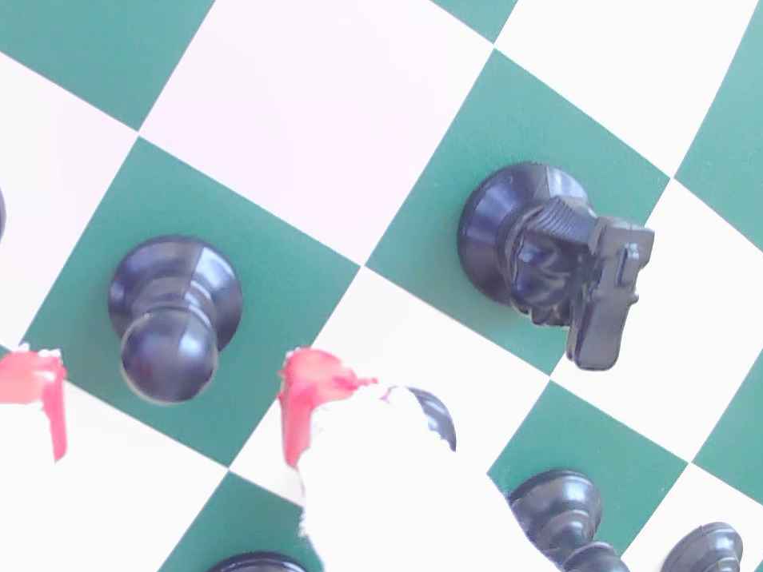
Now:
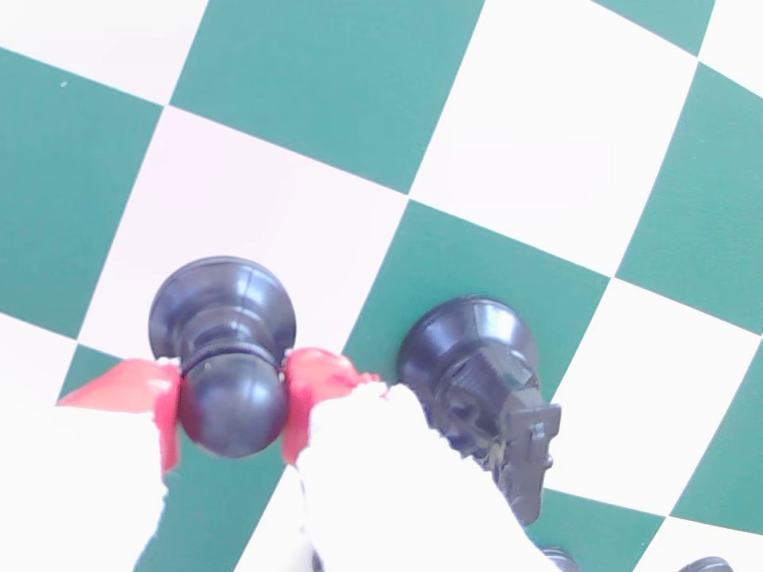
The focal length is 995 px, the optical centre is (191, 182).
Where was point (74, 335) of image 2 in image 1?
[136, 127]
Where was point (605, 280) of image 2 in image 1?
[665, 179]
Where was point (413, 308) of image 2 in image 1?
[483, 164]
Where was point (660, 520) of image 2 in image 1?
[682, 465]
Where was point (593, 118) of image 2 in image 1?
[669, 14]
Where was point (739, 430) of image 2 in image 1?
out of view
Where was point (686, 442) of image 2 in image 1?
[716, 378]
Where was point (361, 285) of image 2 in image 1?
[434, 126]
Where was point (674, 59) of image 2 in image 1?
out of view
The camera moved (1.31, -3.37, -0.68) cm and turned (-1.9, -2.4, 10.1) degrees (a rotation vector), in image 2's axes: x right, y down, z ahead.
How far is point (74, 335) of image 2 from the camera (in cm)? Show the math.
Match in image 1: (136, 127)
Lens distortion: small
Corrected for the turn = (136, 127) rotated by (1.9, 2.4, -10.1) degrees = (166, 101)
Parallax in y = 101 - 335 = -234 px
Pixels from centre = 101 - 182 = -81 px
Depth = (focal length * move down - pixels from centre * move ahead) / parallax = (995 * (-3.37) - (-81) * (-0.68)) / (-234) = (-3353.15 - 55.08) / (-234) = -3408.23 / (-234) = 14.6 cm
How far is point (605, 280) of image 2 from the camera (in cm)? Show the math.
Match in image 1: (665, 179)
Lens distortion: too large to triangulate
Estimated depth ~ 14.1 cm
